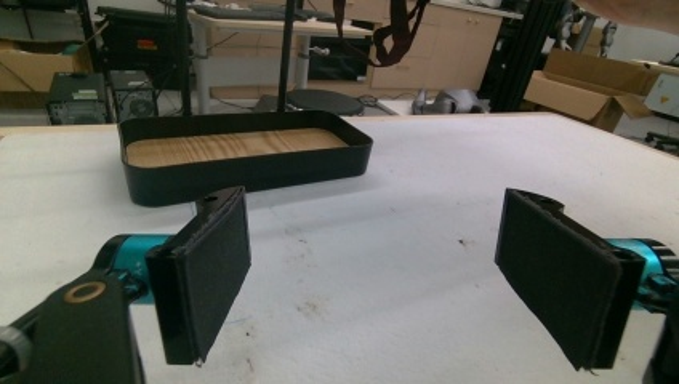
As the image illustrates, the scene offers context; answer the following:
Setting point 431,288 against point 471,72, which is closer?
point 431,288

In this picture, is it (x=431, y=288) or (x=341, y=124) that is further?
(x=341, y=124)

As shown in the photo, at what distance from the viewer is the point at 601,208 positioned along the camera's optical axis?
1.109 ft

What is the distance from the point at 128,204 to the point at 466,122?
1.535 ft

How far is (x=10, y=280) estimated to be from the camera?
0.573ft

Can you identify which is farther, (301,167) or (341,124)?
(341,124)

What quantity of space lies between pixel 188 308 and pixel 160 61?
2.854 meters

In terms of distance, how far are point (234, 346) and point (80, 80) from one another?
1642 mm

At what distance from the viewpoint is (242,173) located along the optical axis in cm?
26.3

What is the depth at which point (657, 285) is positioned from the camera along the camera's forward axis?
0.205 feet

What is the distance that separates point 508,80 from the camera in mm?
1743

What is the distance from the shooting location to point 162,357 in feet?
0.485

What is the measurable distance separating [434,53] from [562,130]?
256.6cm

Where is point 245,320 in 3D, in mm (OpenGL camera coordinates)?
(-47, -64, -174)

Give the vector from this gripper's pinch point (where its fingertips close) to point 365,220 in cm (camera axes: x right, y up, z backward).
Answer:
(1.0, -1.4, -15.2)

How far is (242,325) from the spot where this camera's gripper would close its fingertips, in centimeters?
10.0

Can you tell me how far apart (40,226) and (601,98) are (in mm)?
1996

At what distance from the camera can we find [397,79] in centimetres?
287.1

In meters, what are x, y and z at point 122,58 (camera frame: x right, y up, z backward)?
(-1.500, 0.925, -2.381)

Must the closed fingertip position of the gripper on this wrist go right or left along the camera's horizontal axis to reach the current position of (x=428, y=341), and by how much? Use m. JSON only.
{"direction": "right", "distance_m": 0.036}

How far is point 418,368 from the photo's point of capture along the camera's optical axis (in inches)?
6.44

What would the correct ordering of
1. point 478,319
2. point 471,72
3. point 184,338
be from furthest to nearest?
point 471,72 > point 478,319 > point 184,338

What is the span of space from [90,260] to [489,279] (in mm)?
240

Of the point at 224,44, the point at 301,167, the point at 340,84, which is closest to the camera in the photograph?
the point at 301,167

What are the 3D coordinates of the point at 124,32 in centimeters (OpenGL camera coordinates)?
(-144.0, 106.6, -230.1)

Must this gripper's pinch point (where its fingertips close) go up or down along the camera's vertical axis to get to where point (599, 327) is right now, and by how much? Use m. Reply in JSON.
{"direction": "down", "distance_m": 0.017}

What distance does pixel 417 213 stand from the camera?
28.4cm
